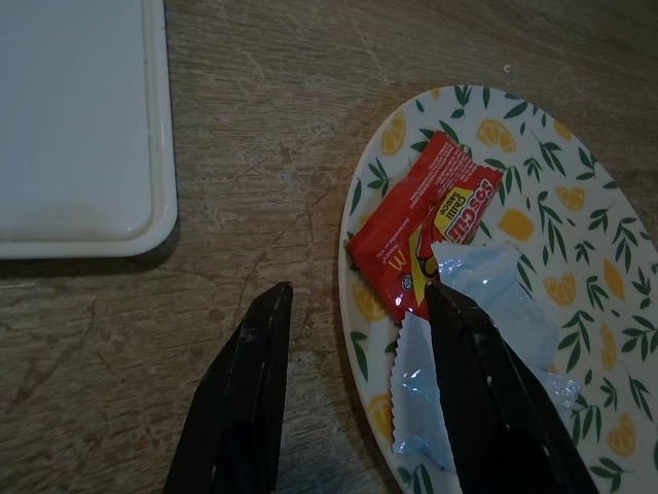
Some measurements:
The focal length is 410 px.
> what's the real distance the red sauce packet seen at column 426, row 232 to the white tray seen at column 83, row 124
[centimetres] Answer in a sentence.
The vector from the red sauce packet seen at column 426, row 232 to the white tray seen at column 83, row 124 has a length of 12.1cm.
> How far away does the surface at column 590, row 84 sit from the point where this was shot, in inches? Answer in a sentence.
From the viewpoint of this photo, the surface at column 590, row 84 is 11.8in away.
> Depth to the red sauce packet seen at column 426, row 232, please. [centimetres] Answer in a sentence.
Along the camera's viewing axis, the red sauce packet seen at column 426, row 232 is 15.9cm out.
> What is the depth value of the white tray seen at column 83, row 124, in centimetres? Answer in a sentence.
The white tray seen at column 83, row 124 lies at roughly 12.4cm from the camera.
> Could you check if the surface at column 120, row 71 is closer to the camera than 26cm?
Yes.
